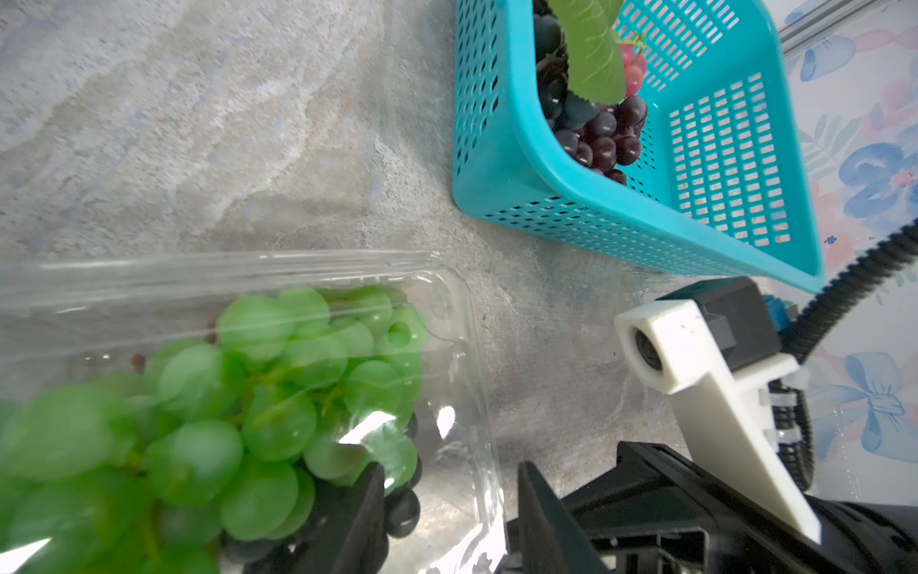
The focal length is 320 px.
(1) After giving the photo a quarter turn to the left, is the gripper above or below the green leaf seen at column 594, row 64?
Solution: Below.
(2) If you stood in front of the camera facing into its lens, which hand would be on the side of the container seen at column 91, row 317: left or right?
Solution: Right.
(3) Bucketing x into two bins where bin 0 is the right half, which does the part of the teal basket seen at column 712, row 210 fall in, column 1 or column 0?
Solution: Column 0.
